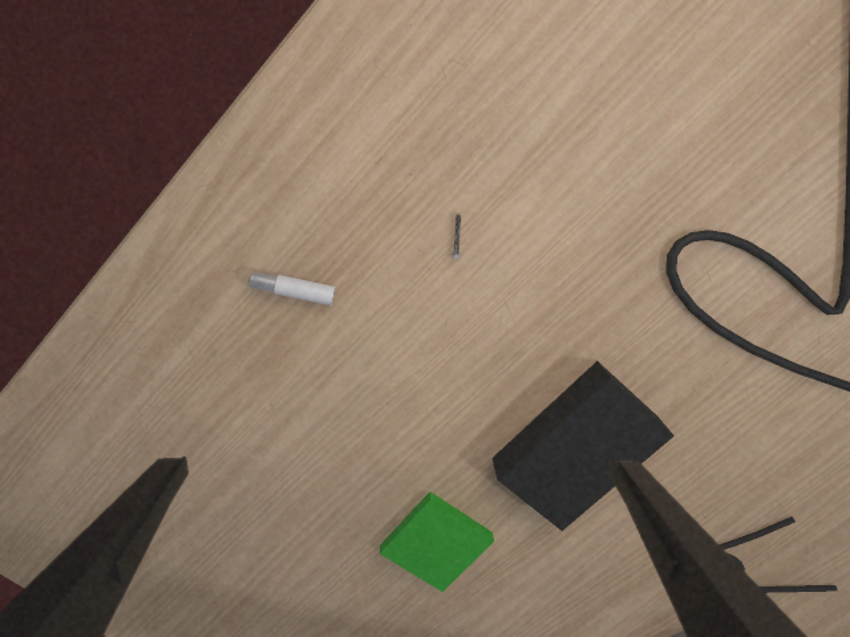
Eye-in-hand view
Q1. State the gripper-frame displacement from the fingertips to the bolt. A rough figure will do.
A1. 1 inch right, 0 inches up, 8 inches forward.

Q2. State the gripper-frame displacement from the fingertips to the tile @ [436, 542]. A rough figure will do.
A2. 1 inch right, 7 inches down, 7 inches forward.

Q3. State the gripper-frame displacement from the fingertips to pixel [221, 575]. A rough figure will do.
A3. 5 inches left, 9 inches down, 8 inches forward.

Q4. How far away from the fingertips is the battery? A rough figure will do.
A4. Around 8 inches.

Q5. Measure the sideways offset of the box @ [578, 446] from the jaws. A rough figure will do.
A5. 4 inches right.

